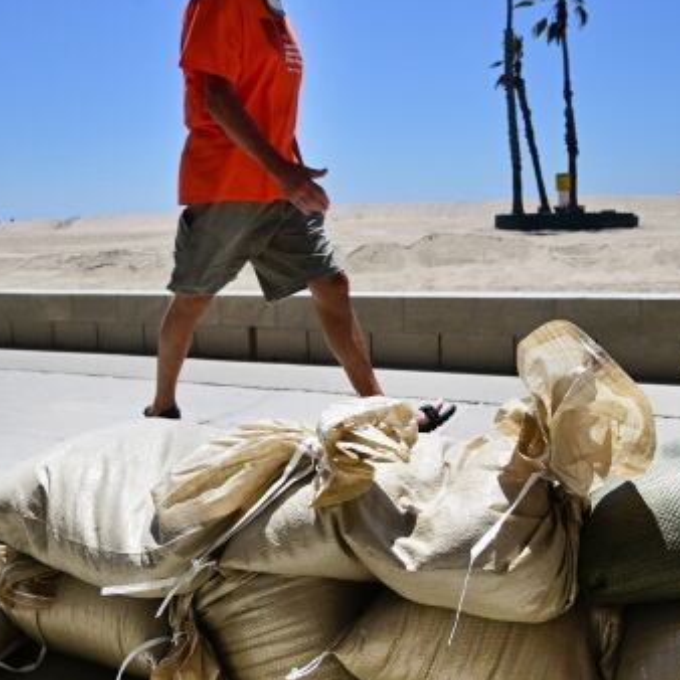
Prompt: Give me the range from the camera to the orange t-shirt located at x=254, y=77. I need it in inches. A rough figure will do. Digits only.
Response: 127

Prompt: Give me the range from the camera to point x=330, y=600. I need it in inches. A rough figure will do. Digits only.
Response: 74

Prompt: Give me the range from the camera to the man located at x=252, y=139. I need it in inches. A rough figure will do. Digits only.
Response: 122

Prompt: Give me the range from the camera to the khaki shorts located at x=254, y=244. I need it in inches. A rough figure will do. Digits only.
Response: 134

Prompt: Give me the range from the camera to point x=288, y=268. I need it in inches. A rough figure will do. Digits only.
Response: 134

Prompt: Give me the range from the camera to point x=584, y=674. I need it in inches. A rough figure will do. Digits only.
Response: 68

